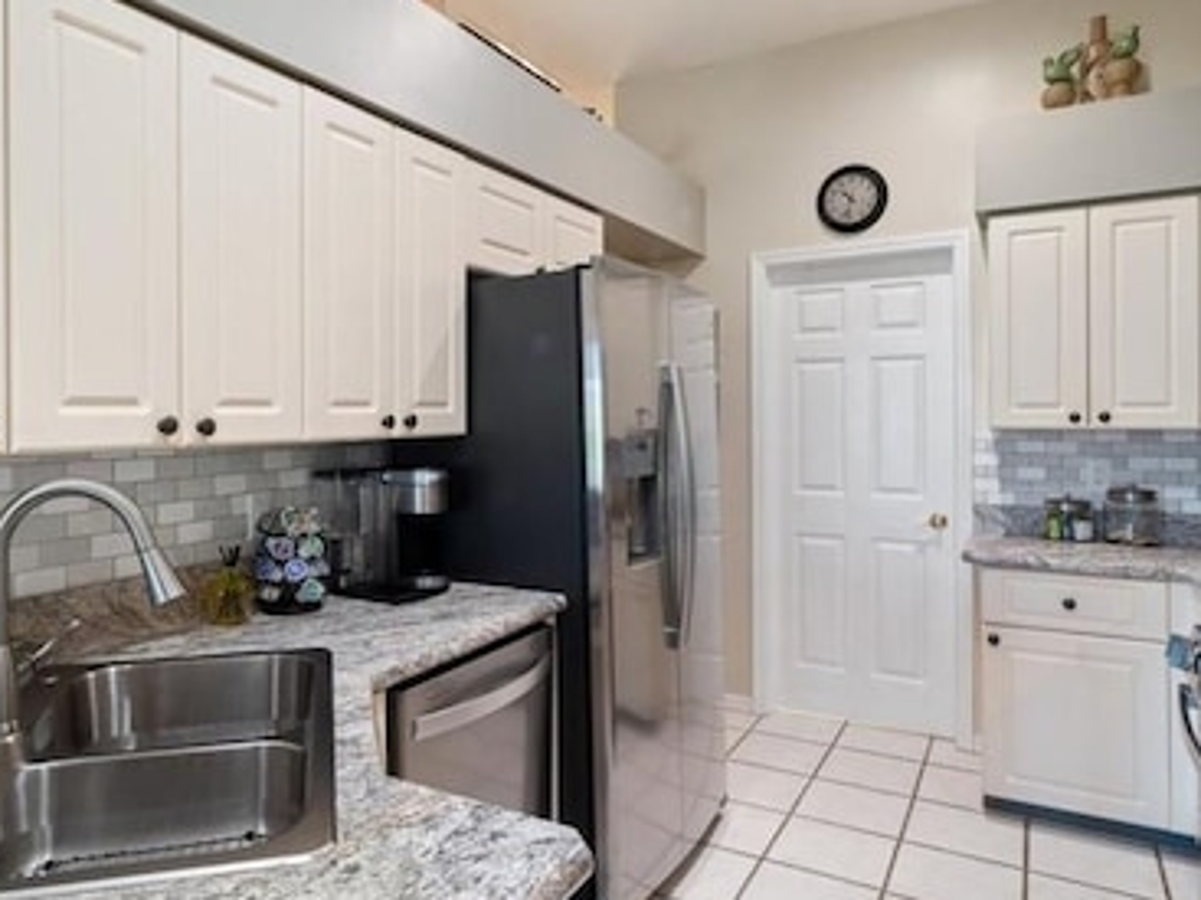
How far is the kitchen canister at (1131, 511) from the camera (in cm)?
299.2
